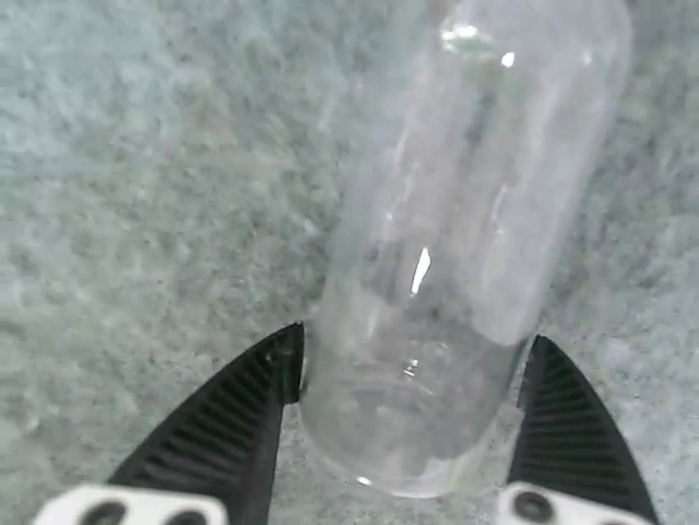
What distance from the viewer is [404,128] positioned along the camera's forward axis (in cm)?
11.4

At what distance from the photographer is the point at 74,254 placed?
4.68 inches

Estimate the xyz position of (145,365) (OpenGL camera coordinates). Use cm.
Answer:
(-5.6, -2.7, -12.9)

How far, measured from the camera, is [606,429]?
93 mm

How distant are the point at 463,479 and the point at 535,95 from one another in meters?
0.11

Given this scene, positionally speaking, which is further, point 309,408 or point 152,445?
point 309,408

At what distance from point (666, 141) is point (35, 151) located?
147mm

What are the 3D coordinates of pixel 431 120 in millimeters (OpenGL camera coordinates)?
(17, 33, -114)

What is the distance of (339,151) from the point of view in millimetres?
115

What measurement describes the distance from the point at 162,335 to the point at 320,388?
43mm

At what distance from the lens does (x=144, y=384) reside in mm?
131

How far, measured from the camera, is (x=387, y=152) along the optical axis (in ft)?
0.38

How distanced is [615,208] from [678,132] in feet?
0.07

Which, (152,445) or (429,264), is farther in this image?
(429,264)

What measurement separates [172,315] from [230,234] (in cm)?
2.7

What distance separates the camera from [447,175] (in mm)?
119

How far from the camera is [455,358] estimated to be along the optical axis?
127mm

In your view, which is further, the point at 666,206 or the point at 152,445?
the point at 666,206

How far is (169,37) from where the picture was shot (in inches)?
4.15

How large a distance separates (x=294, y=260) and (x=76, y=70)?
6.3 centimetres

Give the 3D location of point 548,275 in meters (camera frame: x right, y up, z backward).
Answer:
(0.050, -0.003, -0.129)
